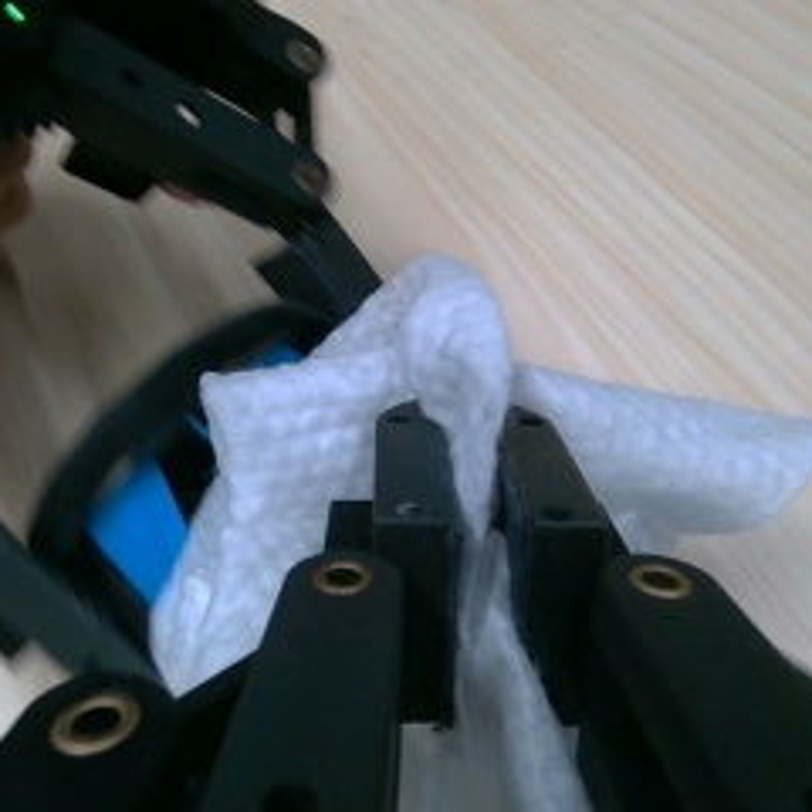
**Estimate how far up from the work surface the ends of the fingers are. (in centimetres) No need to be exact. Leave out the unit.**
4

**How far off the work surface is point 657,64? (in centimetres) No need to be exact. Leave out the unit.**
0

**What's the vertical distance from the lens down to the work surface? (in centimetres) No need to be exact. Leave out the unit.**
14

